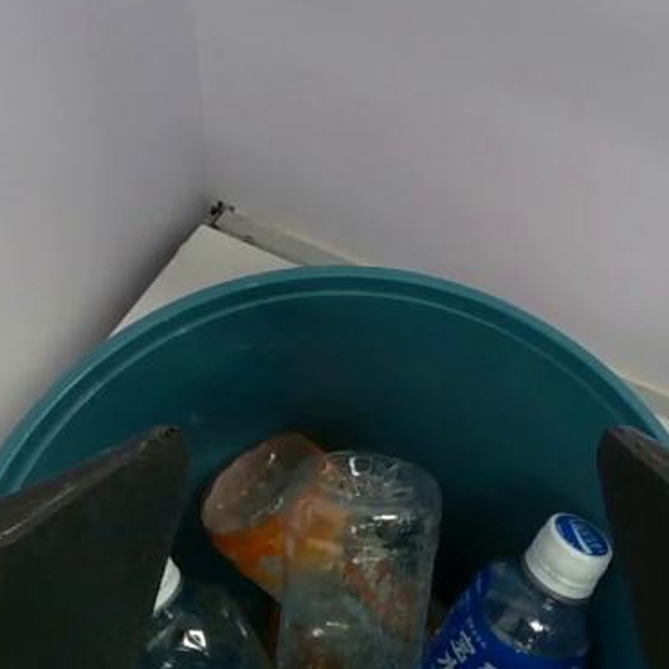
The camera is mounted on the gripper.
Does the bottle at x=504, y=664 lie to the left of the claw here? No.
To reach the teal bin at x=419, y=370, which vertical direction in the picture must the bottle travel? up
